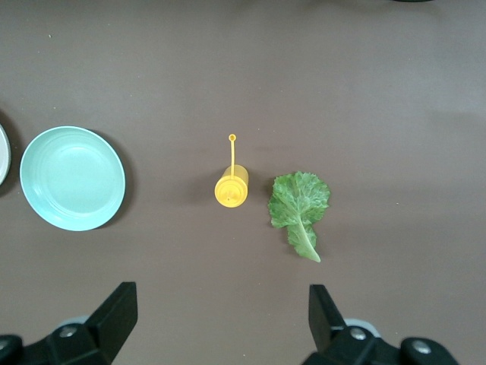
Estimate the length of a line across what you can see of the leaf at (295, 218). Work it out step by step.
Actual size: about 13.9 cm
Opposite edges: (292, 244), (303, 172)
Size in the image = sqrt((303 - 292)^2 + (244 - 172)^2) = 73 px
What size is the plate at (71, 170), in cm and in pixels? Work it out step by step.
Actual size: about 19.8 cm
Opposite edges: (33, 139), (111, 216)
Size in the image = sqrt((111 - 33)^2 + (216 - 139)^2) = 110 px
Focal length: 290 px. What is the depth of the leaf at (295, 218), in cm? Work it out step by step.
Depth = focal length * actual size / size in the image = 290 * 13.9 / 73 = 55.2 cm
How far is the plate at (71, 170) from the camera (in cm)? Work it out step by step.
Depth = focal length * actual size / size in the image = 290 * 19.8 / 110 = 52.2 cm
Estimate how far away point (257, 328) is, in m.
0.616
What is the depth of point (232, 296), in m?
0.605
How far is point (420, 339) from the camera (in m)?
0.099
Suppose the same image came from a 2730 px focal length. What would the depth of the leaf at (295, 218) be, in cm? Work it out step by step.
Depth = focal length * actual size / size in the image = 2730 * 13.9 / 73 = 519.8 cm
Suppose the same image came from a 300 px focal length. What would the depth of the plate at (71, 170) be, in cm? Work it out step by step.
Depth = focal length * actual size / size in the image = 300 * 19.8 / 110 = 54.0 cm
